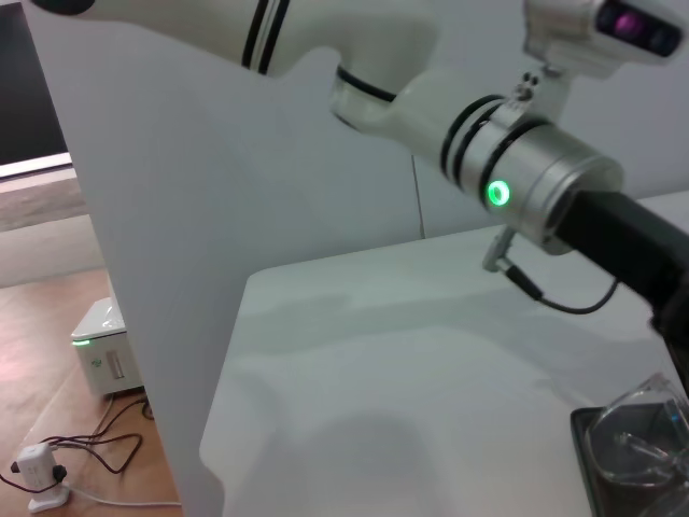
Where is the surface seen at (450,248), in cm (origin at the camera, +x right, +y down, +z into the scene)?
(11.0, -1.5, 72.5)

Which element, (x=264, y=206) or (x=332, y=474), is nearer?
(x=332, y=474)

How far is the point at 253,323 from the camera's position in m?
0.610

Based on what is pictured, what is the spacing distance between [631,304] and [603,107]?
313 millimetres

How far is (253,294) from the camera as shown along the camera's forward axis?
684 millimetres

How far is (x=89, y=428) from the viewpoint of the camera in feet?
6.687

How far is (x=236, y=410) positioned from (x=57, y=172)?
18.994 feet

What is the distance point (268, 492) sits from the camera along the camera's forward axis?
1.226 feet

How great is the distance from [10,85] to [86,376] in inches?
137.62

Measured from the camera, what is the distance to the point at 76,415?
84.02 inches

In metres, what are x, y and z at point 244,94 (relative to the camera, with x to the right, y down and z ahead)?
(-0.116, -0.181, 0.709)

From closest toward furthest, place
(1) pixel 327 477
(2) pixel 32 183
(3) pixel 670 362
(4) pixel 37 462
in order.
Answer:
(1) pixel 327 477
(3) pixel 670 362
(4) pixel 37 462
(2) pixel 32 183

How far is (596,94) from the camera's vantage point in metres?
0.744

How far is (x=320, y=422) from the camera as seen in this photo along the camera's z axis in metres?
0.436

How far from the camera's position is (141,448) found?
1890mm

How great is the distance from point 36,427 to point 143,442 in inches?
17.12

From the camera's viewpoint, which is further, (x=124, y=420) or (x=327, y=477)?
(x=124, y=420)

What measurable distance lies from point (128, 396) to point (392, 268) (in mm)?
1761

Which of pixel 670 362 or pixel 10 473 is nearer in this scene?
pixel 670 362

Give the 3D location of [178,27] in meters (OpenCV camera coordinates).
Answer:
(-0.100, -0.135, 0.379)

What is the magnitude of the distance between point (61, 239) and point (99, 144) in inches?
154.11

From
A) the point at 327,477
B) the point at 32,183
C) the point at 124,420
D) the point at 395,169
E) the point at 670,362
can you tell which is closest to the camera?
the point at 327,477

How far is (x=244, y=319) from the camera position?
625mm
